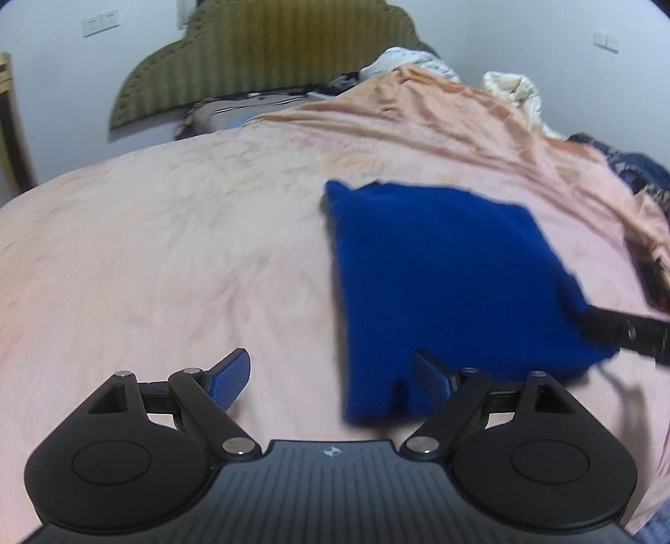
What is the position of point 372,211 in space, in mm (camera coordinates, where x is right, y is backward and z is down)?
(40, -293, -64)

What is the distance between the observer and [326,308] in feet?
0.800

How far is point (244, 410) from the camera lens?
0.177 metres

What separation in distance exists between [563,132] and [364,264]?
1.952 metres

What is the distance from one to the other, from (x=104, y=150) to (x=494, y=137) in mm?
1507

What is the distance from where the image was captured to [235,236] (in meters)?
0.318

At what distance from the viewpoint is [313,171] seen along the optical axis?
0.441 meters

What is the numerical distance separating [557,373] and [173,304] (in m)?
0.307

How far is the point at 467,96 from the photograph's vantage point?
2.182 ft

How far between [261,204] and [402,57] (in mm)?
733

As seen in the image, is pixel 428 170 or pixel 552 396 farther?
pixel 428 170

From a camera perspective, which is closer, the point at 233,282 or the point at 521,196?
the point at 233,282

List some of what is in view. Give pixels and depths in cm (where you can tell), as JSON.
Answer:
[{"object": "folded dark blue knit garment", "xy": [452, 285]}, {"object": "pink bedspread", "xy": [168, 251], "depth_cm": 29.8}, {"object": "green padded headboard", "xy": [260, 55], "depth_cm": 119.8}]

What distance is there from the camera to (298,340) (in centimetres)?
22.1

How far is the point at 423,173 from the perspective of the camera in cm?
43.5

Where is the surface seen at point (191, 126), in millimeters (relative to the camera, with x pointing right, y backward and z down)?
(-588, -1130, -647)

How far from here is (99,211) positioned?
372mm

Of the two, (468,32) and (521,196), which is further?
(468,32)
